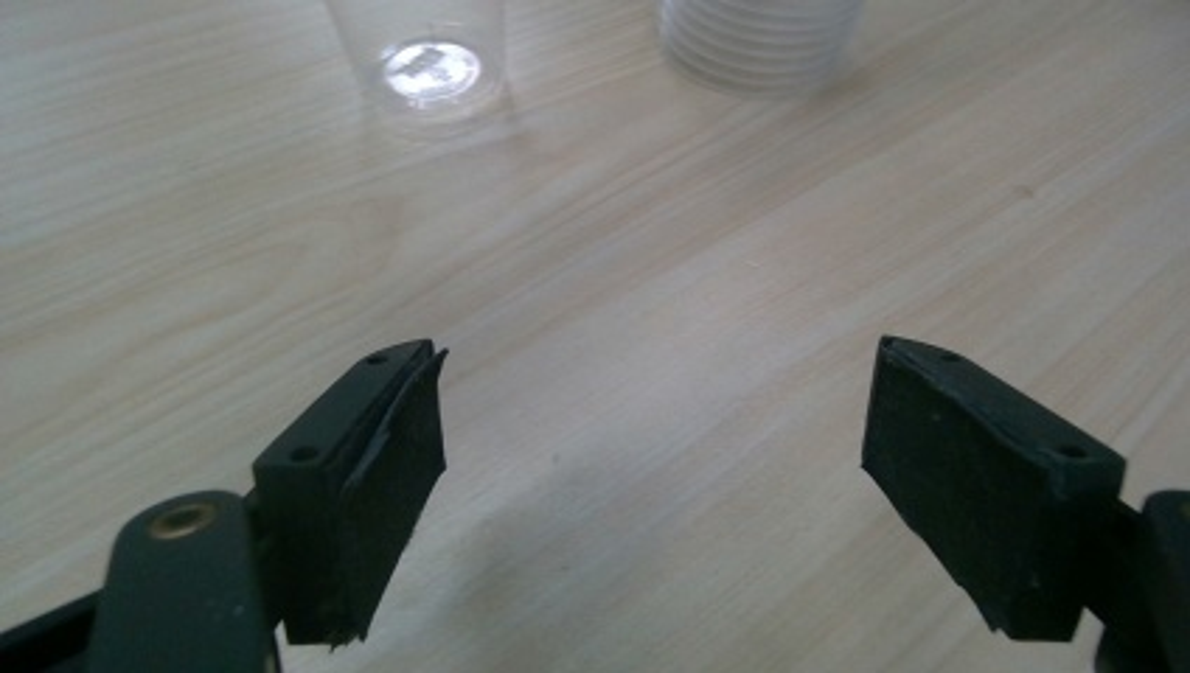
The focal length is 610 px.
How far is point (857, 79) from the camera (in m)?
0.222
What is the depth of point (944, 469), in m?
0.080
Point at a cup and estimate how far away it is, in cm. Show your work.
Location: (422, 46)
Edges: (355, 67), (503, 67)
Size in the image = 503 - 355 = 148 px
Physical size ≈ 5.0 cm
Depth = focal length · physical size / size in the image = 610 · 5.0 / 148 = 20.6 cm
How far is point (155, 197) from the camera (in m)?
0.177
